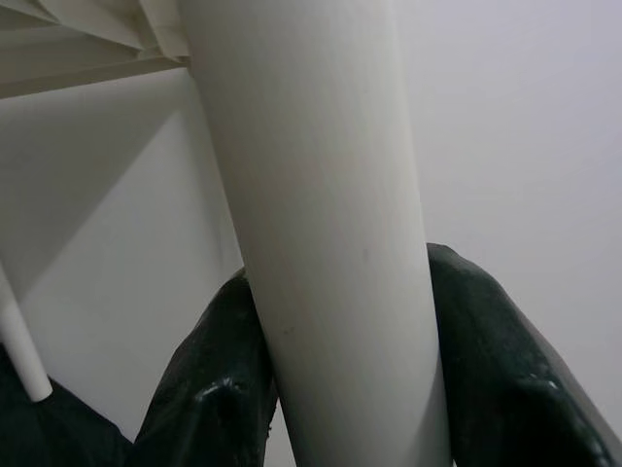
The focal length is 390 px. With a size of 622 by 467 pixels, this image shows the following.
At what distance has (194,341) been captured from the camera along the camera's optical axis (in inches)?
2.54

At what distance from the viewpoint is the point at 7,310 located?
1.788 ft

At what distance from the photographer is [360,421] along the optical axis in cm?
6.5

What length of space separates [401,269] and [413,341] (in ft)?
0.040

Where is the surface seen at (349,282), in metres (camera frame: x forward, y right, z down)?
(0.060, 0.006, 0.008)

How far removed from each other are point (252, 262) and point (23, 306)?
2.072ft

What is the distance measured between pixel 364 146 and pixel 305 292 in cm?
2.4

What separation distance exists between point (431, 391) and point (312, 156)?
0.044 m

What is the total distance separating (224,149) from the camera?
6.3 cm

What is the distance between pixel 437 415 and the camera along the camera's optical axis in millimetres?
66

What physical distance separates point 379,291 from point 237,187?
0.028 m

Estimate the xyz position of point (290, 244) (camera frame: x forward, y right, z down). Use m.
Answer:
(0.061, -0.003, 0.002)

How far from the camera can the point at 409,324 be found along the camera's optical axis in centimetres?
6.4

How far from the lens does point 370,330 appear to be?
62 mm

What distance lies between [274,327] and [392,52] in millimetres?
48

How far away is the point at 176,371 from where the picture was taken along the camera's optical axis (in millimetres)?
61

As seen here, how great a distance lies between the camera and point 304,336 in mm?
63

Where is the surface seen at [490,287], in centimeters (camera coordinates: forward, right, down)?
(6.7, 3.1, 1.0)
